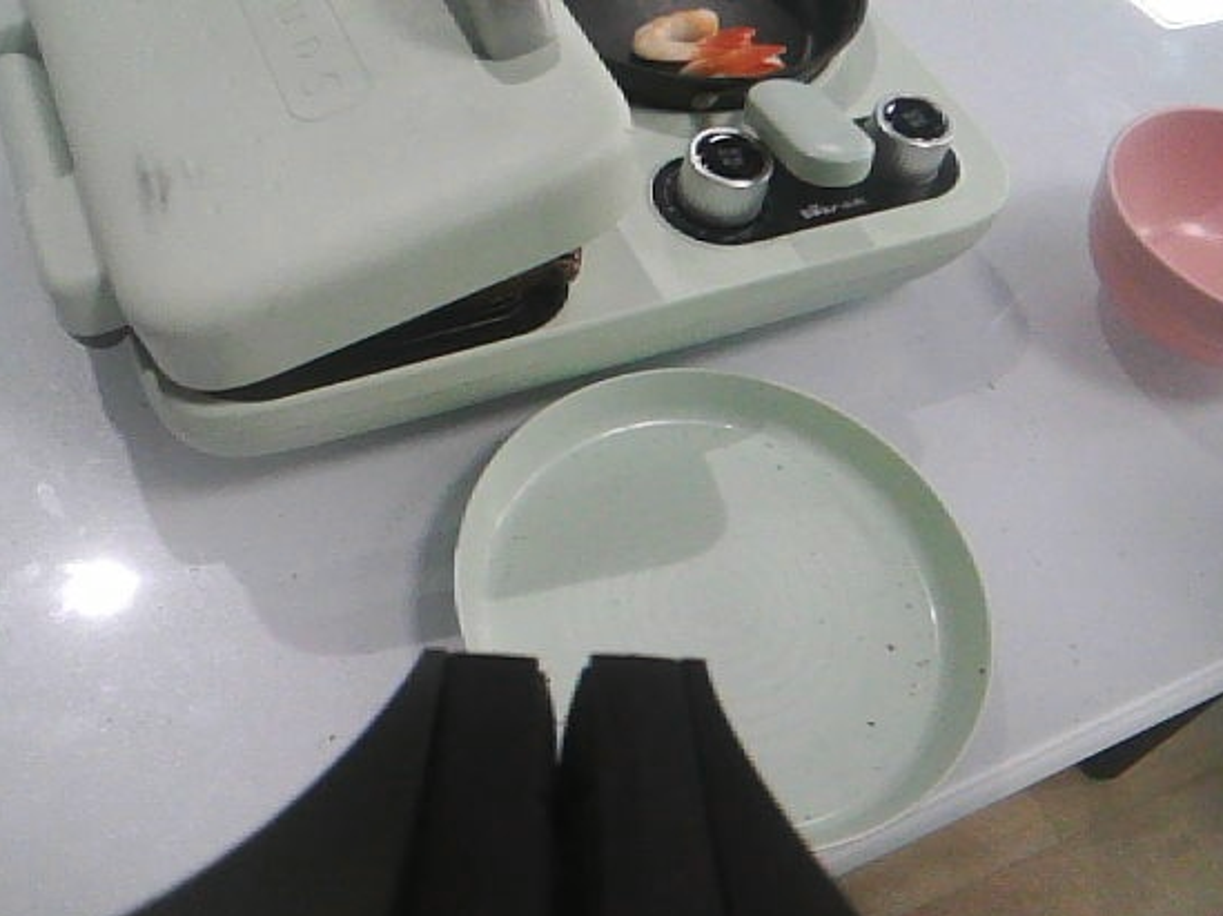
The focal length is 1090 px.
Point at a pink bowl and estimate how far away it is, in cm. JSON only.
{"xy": [1184, 199], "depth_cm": 50.8}
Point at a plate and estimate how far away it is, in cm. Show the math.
Pixel: (676, 513)
Edges: (498, 453), (979, 710)
Apparent size = √((979 - 498)² + (710 - 453)²) = 545 px
Actual size ≈ 18.6 cm
Depth = focal length · actual size / apparent size = 1090 · 18.6 / 545 = 37.2 cm
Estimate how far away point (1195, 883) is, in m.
1.14
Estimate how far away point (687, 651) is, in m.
0.38
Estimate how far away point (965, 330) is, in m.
0.48
